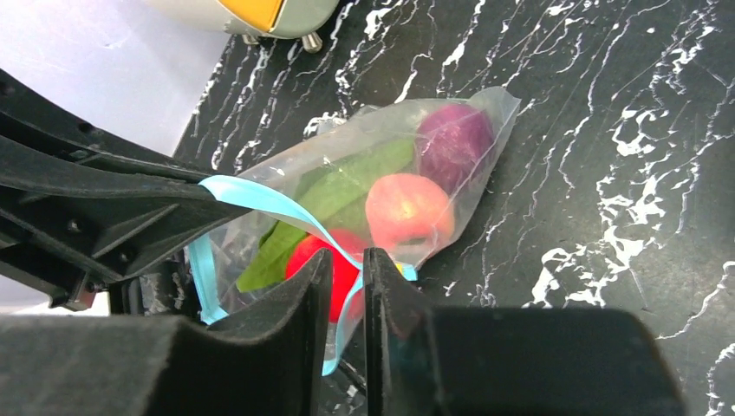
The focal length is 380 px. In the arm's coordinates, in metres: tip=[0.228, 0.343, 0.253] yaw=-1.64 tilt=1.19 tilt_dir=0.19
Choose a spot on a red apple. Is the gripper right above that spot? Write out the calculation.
Red apple: pixel (404, 229)
Going straight down, the gripper lands at: (488, 281)
Gap right in the image ~ -0.029 m
Gap up in the image ~ 0.032 m
Image right, in the arm's axes = (cos(yaw), sin(yaw)) = (cos(-1.64), sin(-1.64)) = (-0.069, -0.998)
Image up, in the arm's axes = (-sin(yaw), cos(yaw)) = (0.998, -0.069)
Move = gap right * image right + gap up * image up = -0.029 * (-0.069, -0.998) + 0.032 * (0.998, -0.069) = (0.034, 0.027) m
Goal = tip + move = (0.228, 0.343) + (0.034, 0.027) = (0.262, 0.370) m
Distance to move = sqrt(0.034**2 + 0.027**2) = 0.043 m
Lined up (within 0.02 m)? 0.043 >= 0.02, so no
